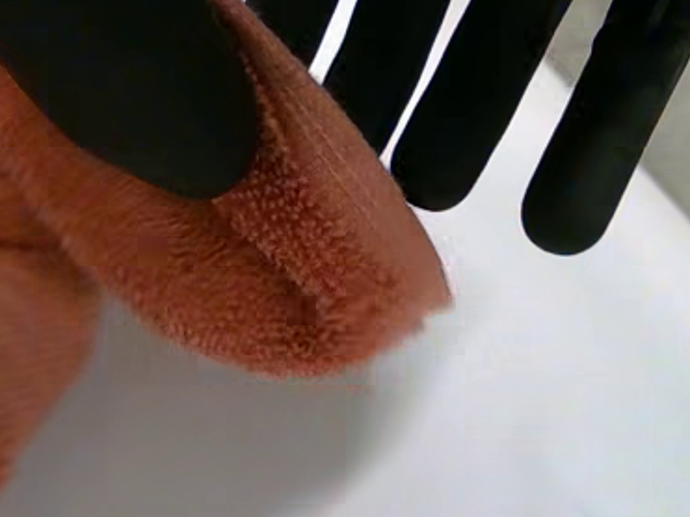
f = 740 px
Operator: Range to the point at [21, 460], in cm?
Robot: It's about 15.0 cm away.
Operator: Tell me the distance from the viewpoint to the point at [119, 447]. Use cm.
Robot: Looks like 16.5 cm.
Operator: what is distance of the point at [629, 397] to the camera
Use cm.
Robot: Depth: 32.1 cm.
Operator: Which one's further back, the point at [560, 337] or the point at [478, 346]?
Robot: The point at [560, 337] is farther.
Operator: how far is the point at [560, 337] from the point at [478, 346] in real life
Use cm.
Robot: Close to 6.0 cm.
Operator: What's the camera's distance to the point at [557, 501], in cm?
Robot: Close to 24.7 cm.
